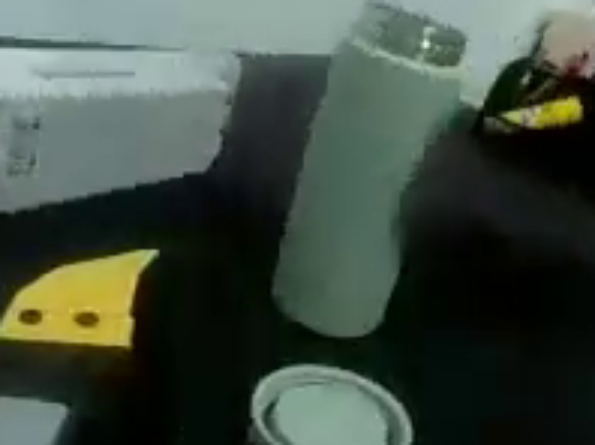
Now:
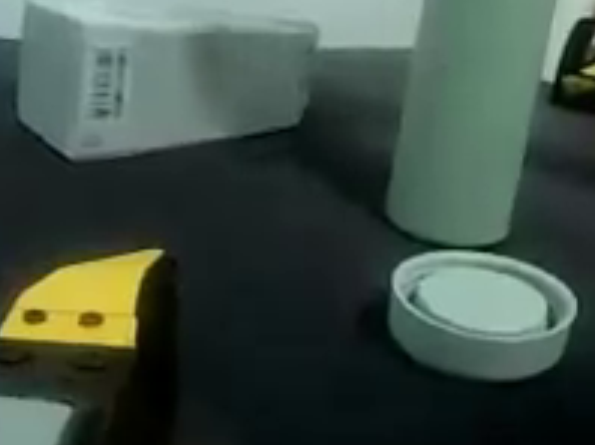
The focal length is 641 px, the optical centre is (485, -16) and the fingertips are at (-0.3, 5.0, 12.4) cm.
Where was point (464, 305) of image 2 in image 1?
[311, 429]
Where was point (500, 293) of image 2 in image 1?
[346, 418]
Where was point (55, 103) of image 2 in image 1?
out of view
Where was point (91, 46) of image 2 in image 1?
[7, 115]
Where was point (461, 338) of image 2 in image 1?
out of view
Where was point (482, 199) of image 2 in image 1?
[356, 299]
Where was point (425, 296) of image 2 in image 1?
[278, 415]
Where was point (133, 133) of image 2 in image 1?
[46, 188]
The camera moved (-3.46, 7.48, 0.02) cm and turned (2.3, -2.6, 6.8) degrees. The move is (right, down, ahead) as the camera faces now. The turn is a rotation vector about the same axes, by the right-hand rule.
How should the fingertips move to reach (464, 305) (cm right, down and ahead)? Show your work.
In image 1: (311, 429)
Lens distortion: too large to triangulate
Depth ≈ 18.9 cm
Right of the camera ≈ -0.7 cm
Down from the camera ≈ 10.4 cm
From the fingertips = (right, down, depth) − fingertips = (-0.7, 10.4, 18.9) − (-0.3, 5.0, 12.4) = (-0.4, 5.4, 6.5) cm
Between the fingers? no
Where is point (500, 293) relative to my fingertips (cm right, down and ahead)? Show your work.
In image 1: (346, 418)
Lens distortion: too large to triangulate
Depth ≈ 20.2 cm
Right of the camera ≈ 0.5 cm
Down from the camera ≈ 10.6 cm
From the fingertips = (right, down, depth) − fingertips = (0.5, 10.6, 20.2) − (-0.3, 5.0, 12.4) = (0.8, 5.6, 7.8) cm
Between the fingers? no
